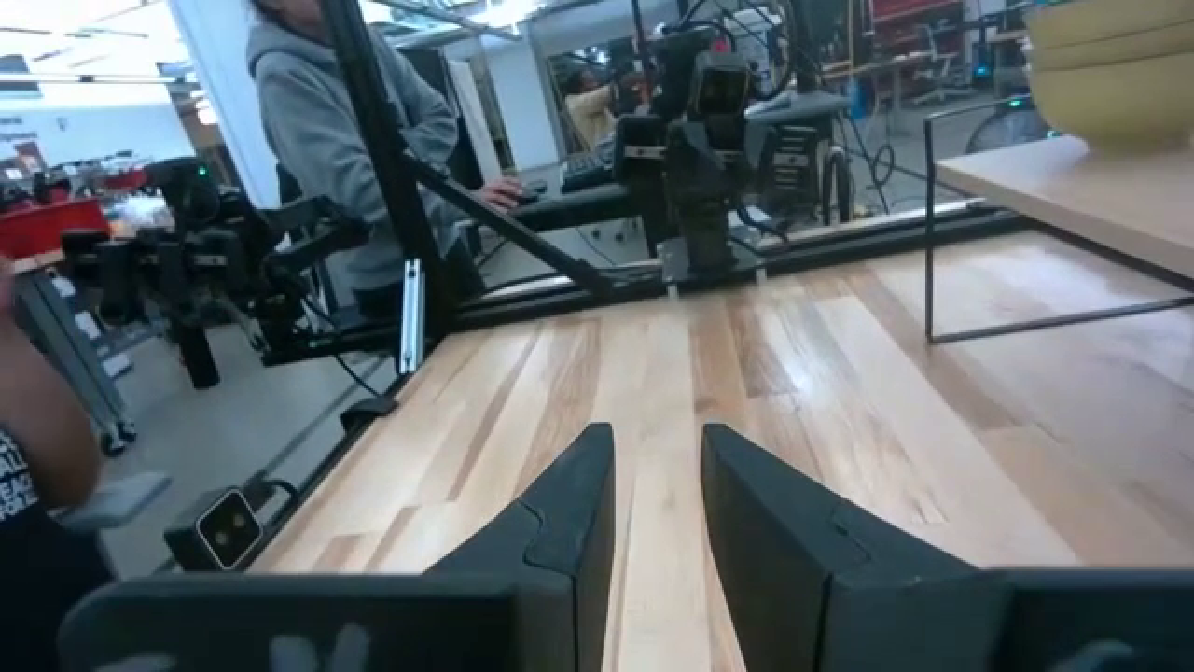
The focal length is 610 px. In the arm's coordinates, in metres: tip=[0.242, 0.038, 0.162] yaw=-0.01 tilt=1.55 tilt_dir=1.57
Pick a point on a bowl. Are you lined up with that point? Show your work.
Bowl: at (1122, 103)
Spot straight below the gripper: below the image
Gap right in the image ≈ 0.277 m
Gap up in the image ≈ 0.258 m
Image right, in the arm's axes = (cos(yaw), sin(yaw)) = (cos(-0.01), sin(-0.01)) = (1.000, -0.010)
Image up, in the arm's axes = (-sin(yaw), cos(yaw)) = (0.010, 1.000)
Move = gap right * image right + gap up * image up = 0.277 * (1.000, -0.010) + 0.258 * (0.010, 1.000) = (0.280, 0.255) m
New position = tip + move = (0.242, 0.038) + (0.280, 0.255) = (0.522, 0.293) m
Distance to move = sqrt(0.280^2 + 0.255^2) = 0.379 m
Lined up (within 0.02 m)? 0.379 >= 0.02, so no
